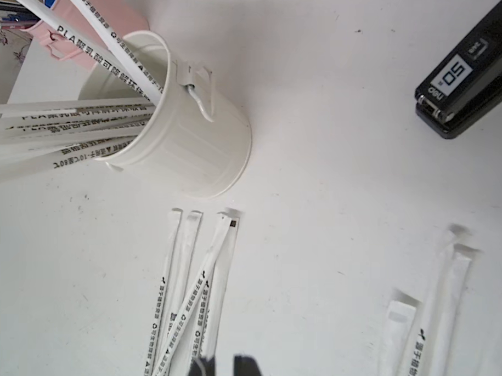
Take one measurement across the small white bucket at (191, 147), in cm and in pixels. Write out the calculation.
Real size ~ 8.7 cm
Opposite edges: (156, 184), (196, 67)
Size in the image = sqrt((196 - 156)**2 + (184 - 67)**2) = 124 px
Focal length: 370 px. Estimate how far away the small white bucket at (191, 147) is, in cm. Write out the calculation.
Distance from the camera = focal length * real size / size in the image = 370 * 8.7 / 124 = 26.0 cm
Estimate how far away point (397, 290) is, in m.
0.236
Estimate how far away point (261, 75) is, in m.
0.343
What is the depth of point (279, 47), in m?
0.341
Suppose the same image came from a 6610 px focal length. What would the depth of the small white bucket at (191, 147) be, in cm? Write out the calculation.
Distance from the camera = focal length * real size / size in the image = 6610 * 8.7 / 124 = 463.8 cm
